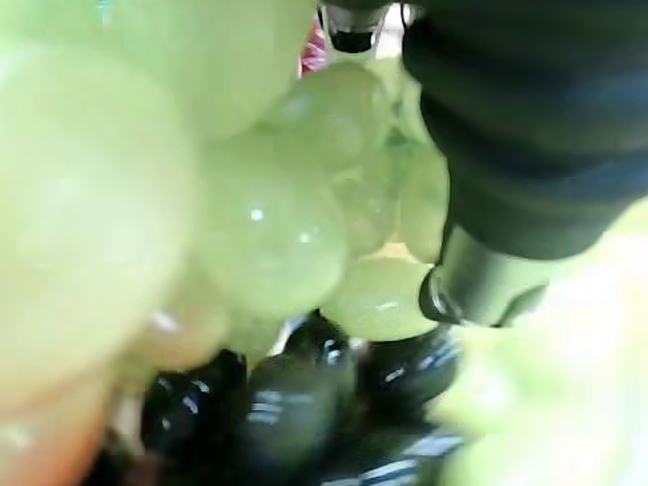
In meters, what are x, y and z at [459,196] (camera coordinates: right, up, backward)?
(0.022, 0.007, -0.068)

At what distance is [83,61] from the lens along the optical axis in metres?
0.064

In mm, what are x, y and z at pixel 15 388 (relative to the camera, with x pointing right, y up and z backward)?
(-45, -21, -59)

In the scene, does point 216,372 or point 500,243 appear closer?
point 500,243

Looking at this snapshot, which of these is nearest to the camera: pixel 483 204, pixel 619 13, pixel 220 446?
pixel 619 13

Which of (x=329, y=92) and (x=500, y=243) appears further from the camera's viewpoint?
(x=329, y=92)

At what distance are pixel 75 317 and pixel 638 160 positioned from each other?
80mm

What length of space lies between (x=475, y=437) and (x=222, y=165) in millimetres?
94

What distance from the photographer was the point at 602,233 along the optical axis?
0.215 ft

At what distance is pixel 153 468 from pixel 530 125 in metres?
0.096

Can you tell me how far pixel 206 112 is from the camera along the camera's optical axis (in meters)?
0.075

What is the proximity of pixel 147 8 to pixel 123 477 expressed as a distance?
8.8 cm

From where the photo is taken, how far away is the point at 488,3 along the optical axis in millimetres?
46

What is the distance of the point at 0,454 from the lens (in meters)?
0.062

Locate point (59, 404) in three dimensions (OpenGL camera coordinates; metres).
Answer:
(-0.043, -0.026, -0.067)

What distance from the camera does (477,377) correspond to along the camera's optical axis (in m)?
0.122

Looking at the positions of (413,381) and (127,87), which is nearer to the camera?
(127,87)

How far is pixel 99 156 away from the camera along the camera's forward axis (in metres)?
0.061

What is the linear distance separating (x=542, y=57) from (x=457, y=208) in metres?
0.029

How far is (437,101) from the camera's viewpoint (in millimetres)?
60

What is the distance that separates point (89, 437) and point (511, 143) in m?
0.083

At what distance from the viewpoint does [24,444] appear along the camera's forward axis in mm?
64

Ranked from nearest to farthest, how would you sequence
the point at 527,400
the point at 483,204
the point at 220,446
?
the point at 483,204
the point at 220,446
the point at 527,400
